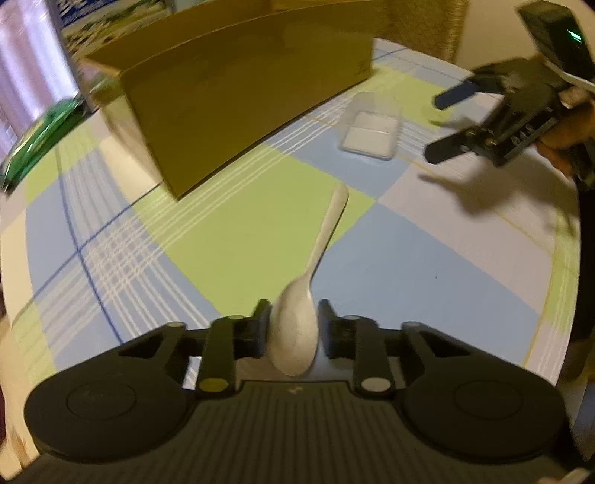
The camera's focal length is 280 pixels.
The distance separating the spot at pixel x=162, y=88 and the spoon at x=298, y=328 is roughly 184mm.
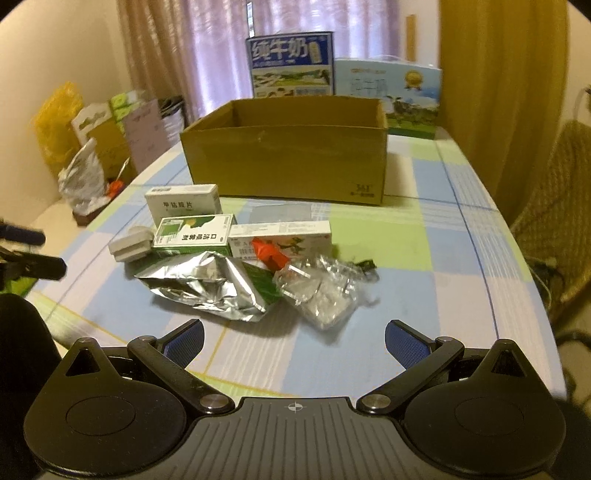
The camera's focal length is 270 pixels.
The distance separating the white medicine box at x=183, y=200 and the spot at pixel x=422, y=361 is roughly 381mm.
